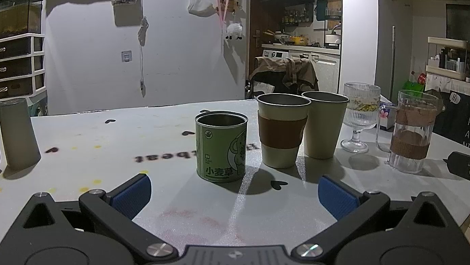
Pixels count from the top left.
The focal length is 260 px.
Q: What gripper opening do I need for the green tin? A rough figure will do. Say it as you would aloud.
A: Seven centimetres
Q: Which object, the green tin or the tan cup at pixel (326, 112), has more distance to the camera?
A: The tan cup
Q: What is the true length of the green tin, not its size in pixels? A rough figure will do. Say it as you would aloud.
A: Ten centimetres
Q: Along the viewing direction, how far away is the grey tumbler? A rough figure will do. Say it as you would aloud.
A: Thirty-one centimetres
